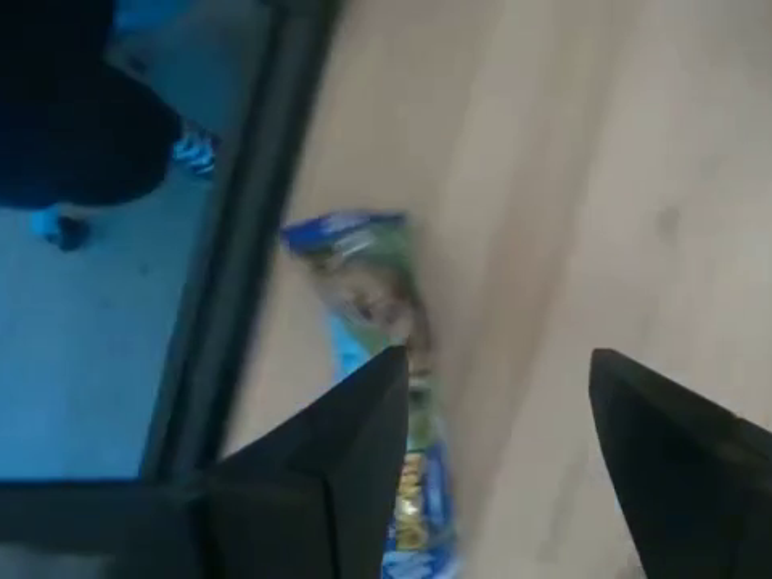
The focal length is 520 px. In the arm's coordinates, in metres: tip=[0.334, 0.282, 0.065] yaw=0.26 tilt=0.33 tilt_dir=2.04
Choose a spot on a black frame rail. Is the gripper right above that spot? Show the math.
Black frame rail: at (243, 242)
Going straight down, the gripper lands at: (504, 337)
Gap right in the picture ≈ -0.088 m
Gap up in the picture ≈ 0.032 m
Picture right, in the arm's axes = (cos(yaw), sin(yaw)) = (cos(0.26), sin(0.26)) = (0.966, 0.257)
Picture up, in the arm's axes = (-sin(yaw), cos(yaw)) = (-0.257, 0.966)
Move = gap right × picture right + gap up × picture up = -0.088 × (0.966, 0.257) + 0.032 × (-0.257, 0.966) = (-0.093, 0.008) m
Target = tip + move = (0.334, 0.282) + (-0.093, 0.008) = (0.241, 0.290) m
Length of the move = √((-0.093)² + 0.008²) = 0.093 m
Lined up (within 0.02 m)? 0.093 ≥ 0.02, so no
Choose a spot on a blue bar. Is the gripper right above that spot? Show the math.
Blue bar: at (377, 306)
Going straight down, the gripper lands at: (504, 337)
Gap right in the picture ≈ -0.040 m
Gap up in the picture ≈ 0.011 m
Picture right, in the arm's axes = (cos(yaw), sin(yaw)) = (cos(0.26), sin(0.26)) = (0.966, 0.257)
Picture up, in the arm's axes = (-sin(yaw), cos(yaw)) = (-0.257, 0.966)
Move = gap right × picture right + gap up × picture up = -0.040 × (0.966, 0.257) + 0.011 × (-0.257, 0.966) = (-0.041, 0.000) m
Target = tip + move = (0.334, 0.282) + (-0.041, 0.000) = (0.293, 0.282) m
Length of the move = √((-0.041)² + 0.000²) = 0.041 m
Lined up (within 0.02 m)? 0.041 ≥ 0.02, so no
